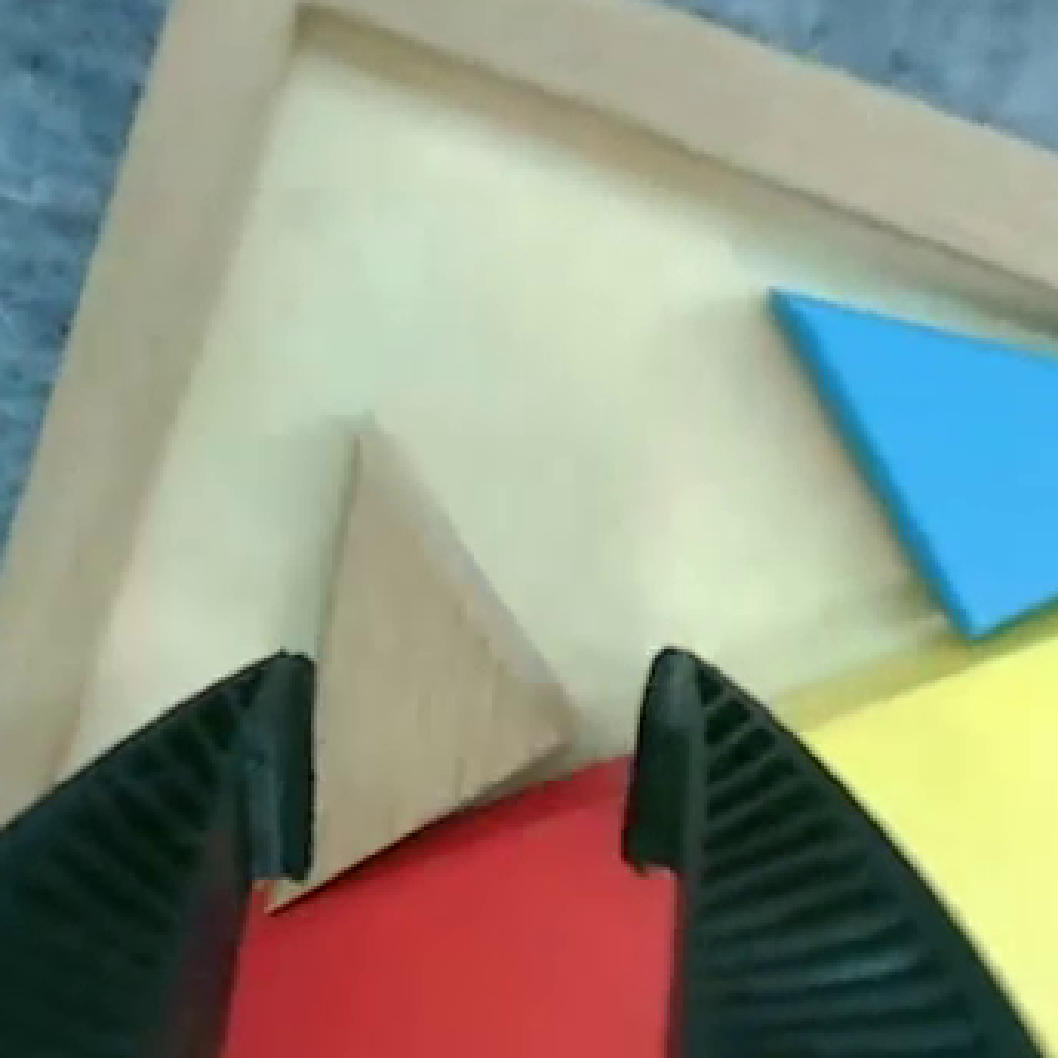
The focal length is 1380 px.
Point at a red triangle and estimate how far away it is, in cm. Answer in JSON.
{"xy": [453, 1004], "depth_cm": 12.9}
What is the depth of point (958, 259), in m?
0.113
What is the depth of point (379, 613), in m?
0.127
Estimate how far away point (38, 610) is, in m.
0.128
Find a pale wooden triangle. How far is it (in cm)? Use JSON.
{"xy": [419, 635], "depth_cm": 12.6}
